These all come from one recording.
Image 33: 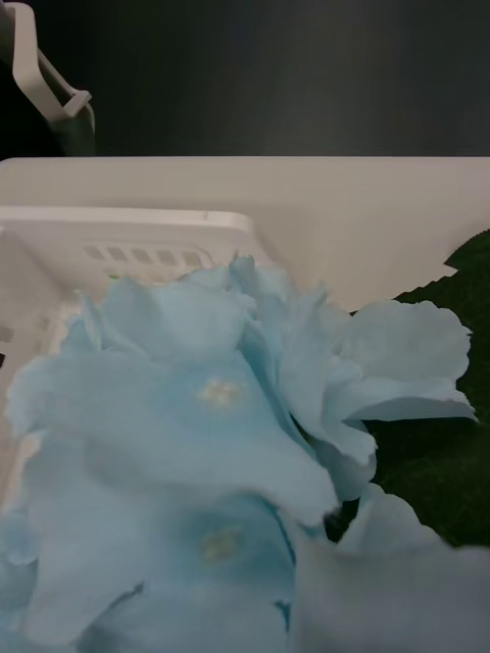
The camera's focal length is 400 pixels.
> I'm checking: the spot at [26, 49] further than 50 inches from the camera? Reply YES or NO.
NO.
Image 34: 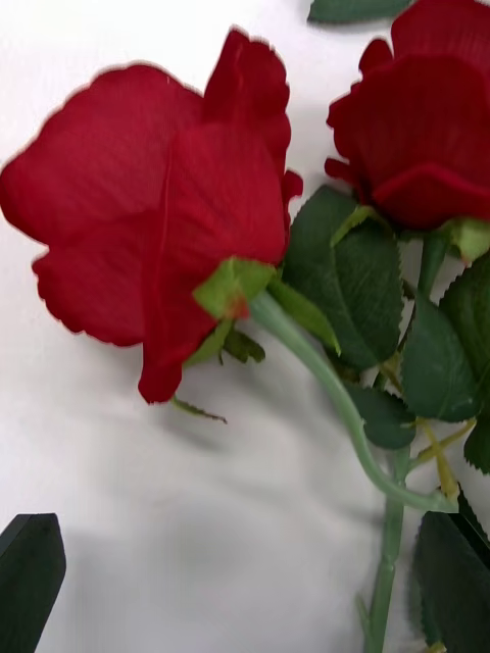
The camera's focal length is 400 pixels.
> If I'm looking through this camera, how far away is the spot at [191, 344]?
4 inches.
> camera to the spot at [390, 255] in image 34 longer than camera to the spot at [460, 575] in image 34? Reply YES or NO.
YES.
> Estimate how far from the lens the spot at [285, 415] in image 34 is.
6 inches.
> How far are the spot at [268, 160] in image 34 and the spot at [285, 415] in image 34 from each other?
4 inches.
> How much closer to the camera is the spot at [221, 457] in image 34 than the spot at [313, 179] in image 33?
12 inches.
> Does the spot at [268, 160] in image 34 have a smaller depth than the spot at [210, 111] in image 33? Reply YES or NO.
YES.
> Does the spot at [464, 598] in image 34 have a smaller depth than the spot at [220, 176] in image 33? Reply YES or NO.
YES.
